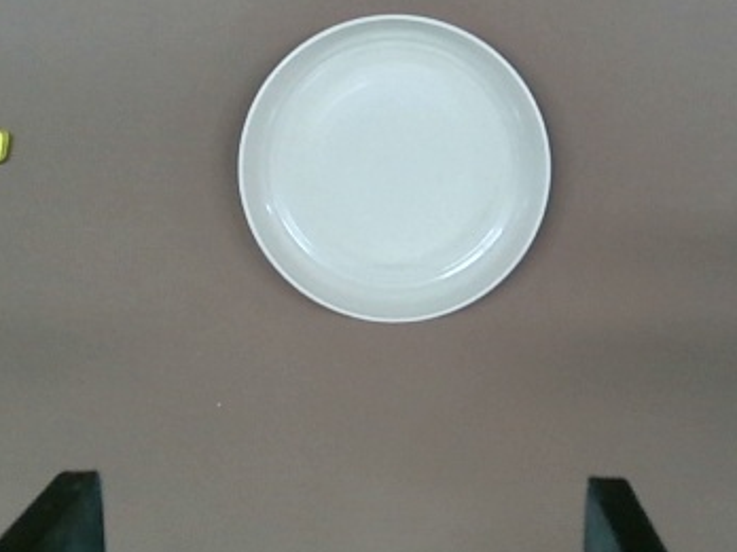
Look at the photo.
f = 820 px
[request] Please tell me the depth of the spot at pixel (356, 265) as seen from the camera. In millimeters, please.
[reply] 554 mm
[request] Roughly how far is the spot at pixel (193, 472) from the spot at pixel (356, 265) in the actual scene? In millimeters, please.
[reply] 200 mm
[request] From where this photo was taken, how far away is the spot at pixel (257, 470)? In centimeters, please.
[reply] 61.1 cm
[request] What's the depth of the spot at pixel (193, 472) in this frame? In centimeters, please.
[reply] 61.4 cm
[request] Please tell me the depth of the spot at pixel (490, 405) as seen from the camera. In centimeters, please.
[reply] 58.6 cm
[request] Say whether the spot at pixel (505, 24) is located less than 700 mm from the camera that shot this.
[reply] yes
